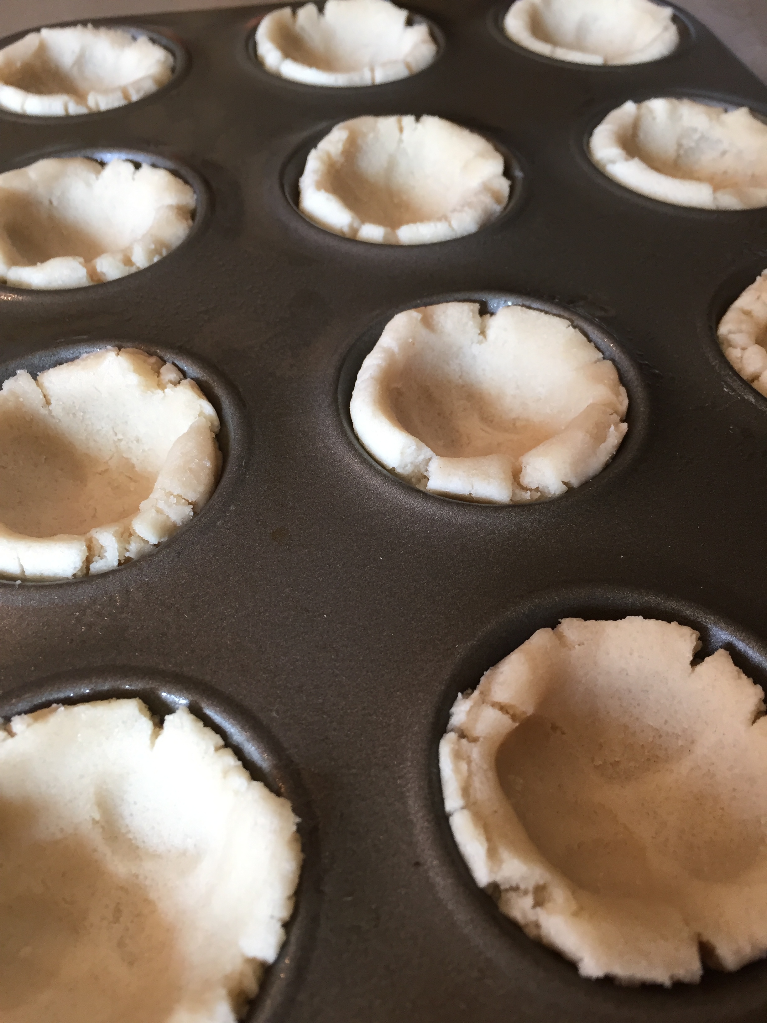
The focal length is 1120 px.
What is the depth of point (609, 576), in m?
0.17
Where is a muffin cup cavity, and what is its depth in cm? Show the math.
Pixel: (492, 307)
Opposite edges: (339, 378), (645, 393)
Size in pixels = √((645 - 339)² + (393 - 378)²) = 306 px
Real size ≈ 5.3 cm
Depth = focal length × real size / size in pixels = 1120 × 5.3 / 306 = 19.4 cm
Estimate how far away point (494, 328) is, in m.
0.20
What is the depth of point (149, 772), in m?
0.16
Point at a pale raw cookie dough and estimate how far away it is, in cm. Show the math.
Pixel: (489, 402)
Opposite edges: (354, 388), (622, 418)
Size in pixels = √((622 - 354)² + (418 - 388)²) = 270 px
Real size ≈ 4.7 cm
Depth = focal length × real size / size in pixels = 1120 × 4.7 / 270 = 19.5 cm
